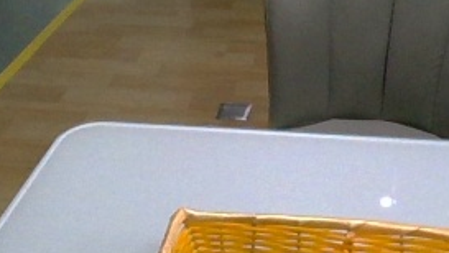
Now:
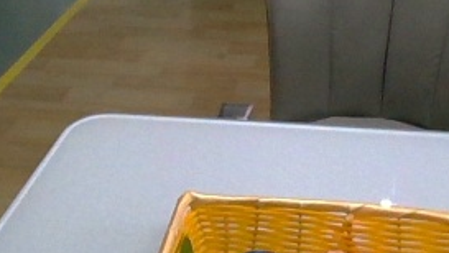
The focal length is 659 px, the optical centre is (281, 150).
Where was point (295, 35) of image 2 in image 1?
[293, 37]
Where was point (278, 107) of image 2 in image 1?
[276, 110]
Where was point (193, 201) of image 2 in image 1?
[187, 218]
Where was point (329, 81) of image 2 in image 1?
[329, 84]
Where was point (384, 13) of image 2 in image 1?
[384, 15]
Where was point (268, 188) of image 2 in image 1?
[266, 199]
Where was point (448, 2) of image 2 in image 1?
out of view
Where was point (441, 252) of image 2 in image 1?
out of view
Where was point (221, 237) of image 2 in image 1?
out of view
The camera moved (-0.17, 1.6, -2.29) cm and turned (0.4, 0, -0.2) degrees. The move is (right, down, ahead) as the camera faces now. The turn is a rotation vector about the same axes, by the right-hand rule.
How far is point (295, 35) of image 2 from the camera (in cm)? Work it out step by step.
In image 1: (293, 37)
Lens distortion: small
Corrected for the turn = (293, 37) rotated by (-0.4, 0, 0.2) degrees = (293, 42)
Disparity in y = 42 - 35 = 7 px, too small to triangulate
Depth ≈ 112.0 cm
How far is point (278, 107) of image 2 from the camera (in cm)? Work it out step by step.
In image 1: (276, 110)
Lens distortion: small
Corrected for the turn = (276, 110) rotated by (-0.4, 0, 0.2) degrees = (276, 115)
Disparity in y = 115 - 107 = 8 px, too small to triangulate
Depth ≈ 119.7 cm
